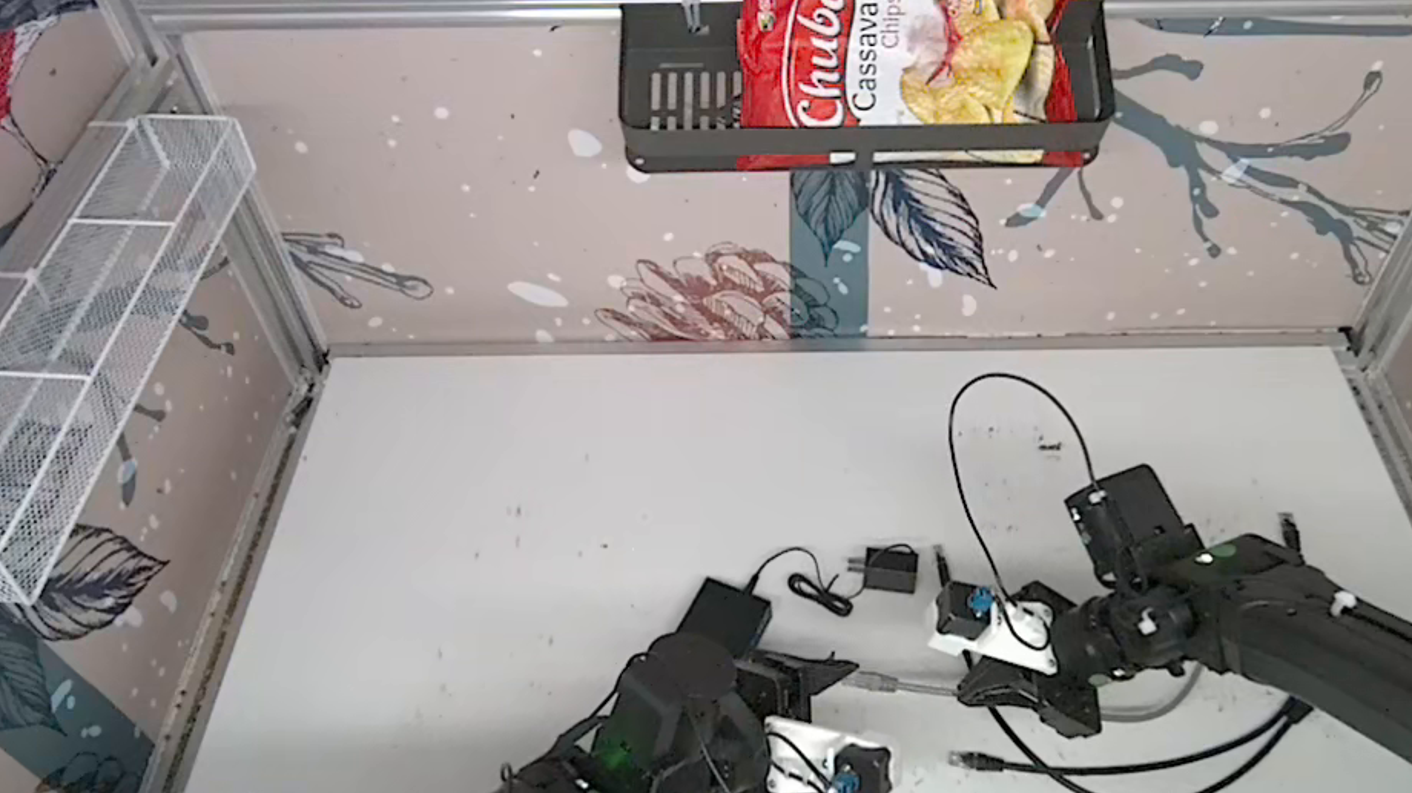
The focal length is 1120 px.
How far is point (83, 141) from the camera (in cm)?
90.0
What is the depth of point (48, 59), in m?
0.873
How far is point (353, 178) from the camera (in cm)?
114.2
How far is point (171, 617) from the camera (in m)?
1.026
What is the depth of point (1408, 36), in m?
1.016
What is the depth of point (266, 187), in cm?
113.0
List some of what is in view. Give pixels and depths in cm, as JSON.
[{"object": "red cassava chips bag", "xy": [838, 32], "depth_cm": 90.9}]
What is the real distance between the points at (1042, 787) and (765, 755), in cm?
29.0
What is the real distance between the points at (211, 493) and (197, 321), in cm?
20.0
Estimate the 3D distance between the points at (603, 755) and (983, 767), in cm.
37.2
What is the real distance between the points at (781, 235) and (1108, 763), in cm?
62.3
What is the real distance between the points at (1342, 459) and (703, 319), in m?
0.705
